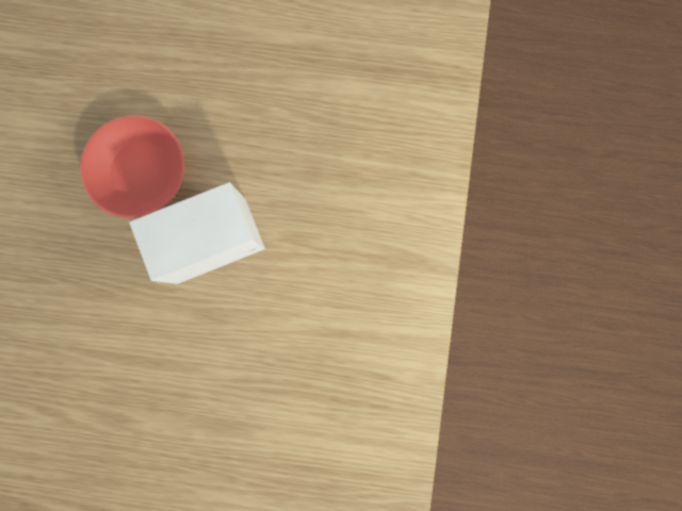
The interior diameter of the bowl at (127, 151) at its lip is 12 cm.
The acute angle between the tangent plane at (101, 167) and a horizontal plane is 47°.
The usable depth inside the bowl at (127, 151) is 3 cm.
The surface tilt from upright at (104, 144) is 38°.
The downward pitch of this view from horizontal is 85°.
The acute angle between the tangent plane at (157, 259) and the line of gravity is 90°.
